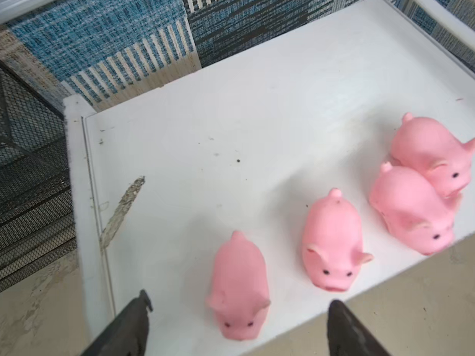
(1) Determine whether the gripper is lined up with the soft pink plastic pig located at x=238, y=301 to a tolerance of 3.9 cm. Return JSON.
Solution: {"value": true}
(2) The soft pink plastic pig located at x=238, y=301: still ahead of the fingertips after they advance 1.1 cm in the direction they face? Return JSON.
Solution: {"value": true}
